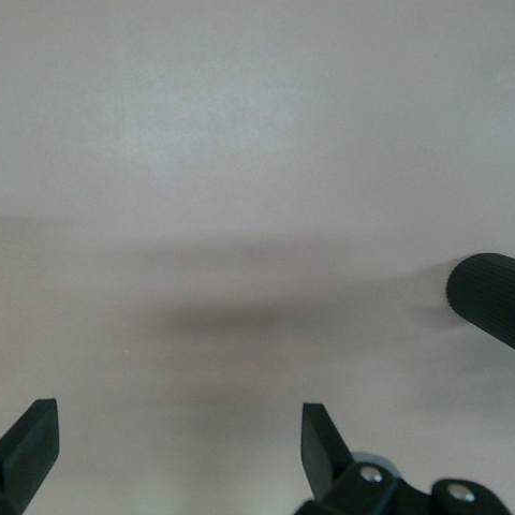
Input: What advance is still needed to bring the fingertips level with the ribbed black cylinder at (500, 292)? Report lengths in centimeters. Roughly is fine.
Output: Around 29 cm
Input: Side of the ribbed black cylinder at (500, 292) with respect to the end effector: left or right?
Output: Right
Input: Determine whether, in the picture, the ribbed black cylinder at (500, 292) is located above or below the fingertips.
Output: Above
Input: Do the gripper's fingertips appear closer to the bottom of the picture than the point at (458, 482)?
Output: No
